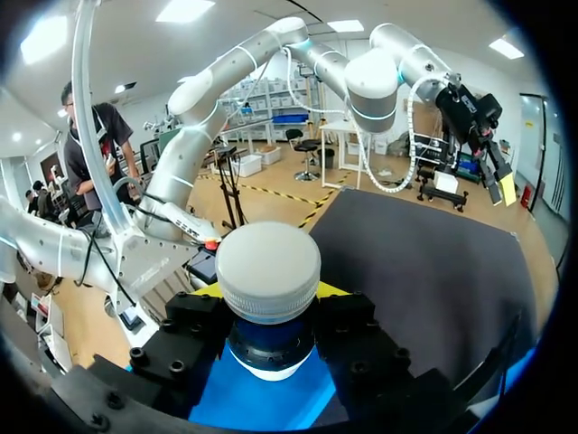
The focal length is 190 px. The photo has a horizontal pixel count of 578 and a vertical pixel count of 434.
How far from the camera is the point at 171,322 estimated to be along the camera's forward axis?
0.211 ft

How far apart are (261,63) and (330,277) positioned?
1.857 ft

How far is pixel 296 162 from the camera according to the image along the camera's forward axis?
9.933 ft

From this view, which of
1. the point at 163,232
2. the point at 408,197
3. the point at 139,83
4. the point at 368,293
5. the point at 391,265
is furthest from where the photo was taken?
the point at 139,83

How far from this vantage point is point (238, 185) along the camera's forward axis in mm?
2511

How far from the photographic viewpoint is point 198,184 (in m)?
2.723

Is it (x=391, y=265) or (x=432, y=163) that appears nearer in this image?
(x=391, y=265)

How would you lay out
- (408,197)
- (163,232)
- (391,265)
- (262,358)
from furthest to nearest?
1. (408,197)
2. (163,232)
3. (391,265)
4. (262,358)

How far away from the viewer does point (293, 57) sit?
45.8 cm

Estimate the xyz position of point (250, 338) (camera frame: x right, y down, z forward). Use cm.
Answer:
(-1.4, 6.4, 8.0)

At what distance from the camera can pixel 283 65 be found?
11.344 feet

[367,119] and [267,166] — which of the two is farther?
[267,166]

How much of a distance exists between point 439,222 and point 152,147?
214.0cm

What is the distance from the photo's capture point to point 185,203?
45.2 cm

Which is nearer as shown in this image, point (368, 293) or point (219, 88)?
point (368, 293)

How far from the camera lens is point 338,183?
2.285 meters

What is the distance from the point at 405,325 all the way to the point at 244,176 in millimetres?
2728

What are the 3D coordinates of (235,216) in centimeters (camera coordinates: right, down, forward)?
(-36.7, 4.2, 160.4)

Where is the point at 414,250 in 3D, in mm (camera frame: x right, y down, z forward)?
(274, 79, 307)

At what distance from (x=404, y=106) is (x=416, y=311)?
4023 mm

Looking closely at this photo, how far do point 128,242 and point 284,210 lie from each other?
63.35 inches

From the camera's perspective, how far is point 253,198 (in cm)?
215.2

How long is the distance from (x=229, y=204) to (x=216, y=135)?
105.4 cm
